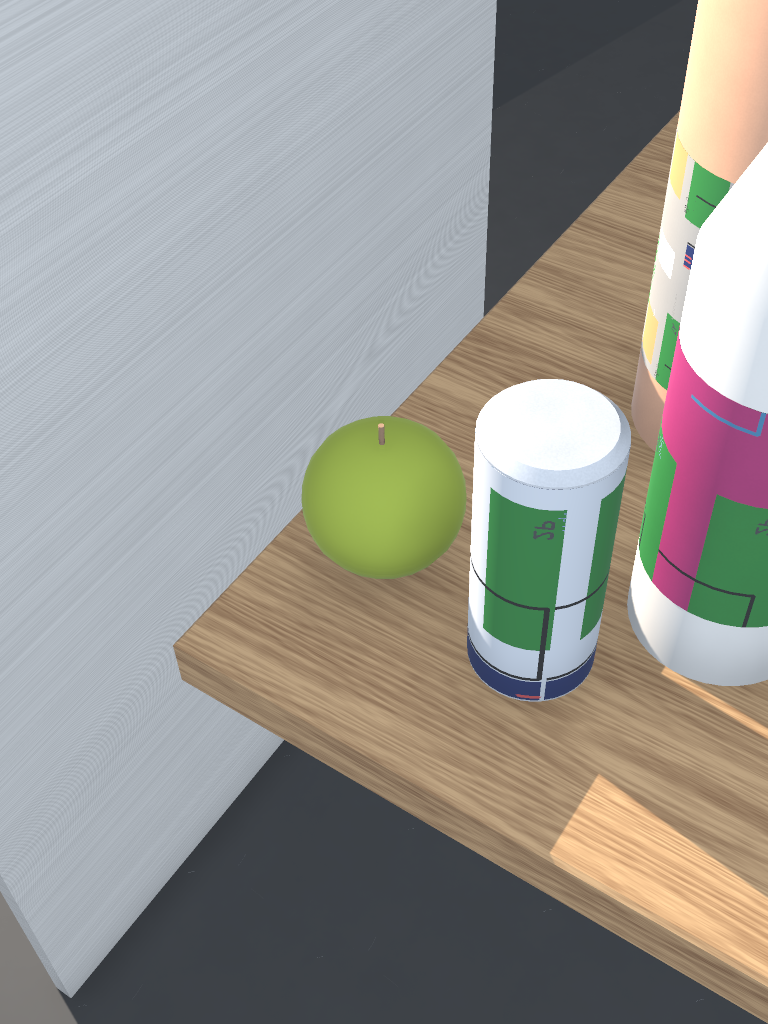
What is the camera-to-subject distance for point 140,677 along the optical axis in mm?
1082

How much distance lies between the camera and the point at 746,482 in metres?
0.420

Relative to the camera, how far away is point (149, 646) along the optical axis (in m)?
1.073

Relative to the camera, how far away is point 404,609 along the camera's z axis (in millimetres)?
535

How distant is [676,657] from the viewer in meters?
0.503

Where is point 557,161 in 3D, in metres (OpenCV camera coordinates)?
(0.310, -0.627, 2.201)

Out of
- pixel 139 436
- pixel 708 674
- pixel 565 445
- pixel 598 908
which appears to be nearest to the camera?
pixel 565 445

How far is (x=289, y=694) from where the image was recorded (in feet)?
1.665

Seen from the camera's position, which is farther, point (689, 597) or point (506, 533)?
point (689, 597)

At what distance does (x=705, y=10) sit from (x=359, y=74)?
580 mm

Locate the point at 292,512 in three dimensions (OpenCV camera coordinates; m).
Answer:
(-0.089, 0.000, 1.200)

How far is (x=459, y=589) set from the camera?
21.34 inches

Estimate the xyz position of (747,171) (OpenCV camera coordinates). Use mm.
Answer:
(112, -105, 379)

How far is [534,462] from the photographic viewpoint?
0.406 metres

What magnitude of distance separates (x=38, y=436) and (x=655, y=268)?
1.514 feet

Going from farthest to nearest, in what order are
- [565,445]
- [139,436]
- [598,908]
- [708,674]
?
[139,436], [708,674], [598,908], [565,445]

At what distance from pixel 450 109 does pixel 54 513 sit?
54.3 cm

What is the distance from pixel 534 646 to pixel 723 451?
106mm

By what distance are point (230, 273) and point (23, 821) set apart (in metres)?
0.479

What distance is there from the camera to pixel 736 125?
1.507 feet

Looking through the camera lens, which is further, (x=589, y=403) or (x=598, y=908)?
(x=598, y=908)
